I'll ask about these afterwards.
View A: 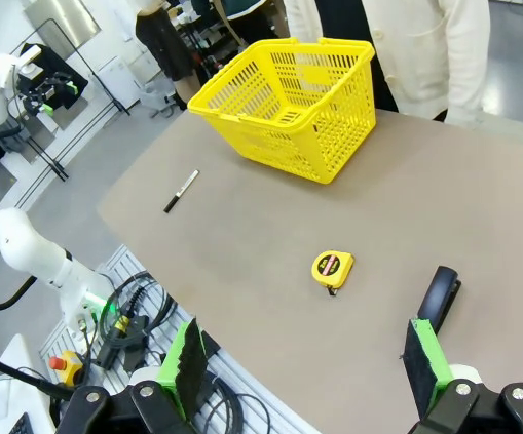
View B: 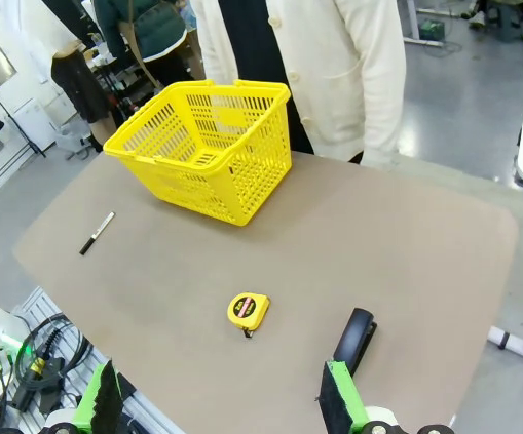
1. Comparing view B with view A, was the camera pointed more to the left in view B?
no
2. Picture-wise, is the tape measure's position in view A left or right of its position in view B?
right
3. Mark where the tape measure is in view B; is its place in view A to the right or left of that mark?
right
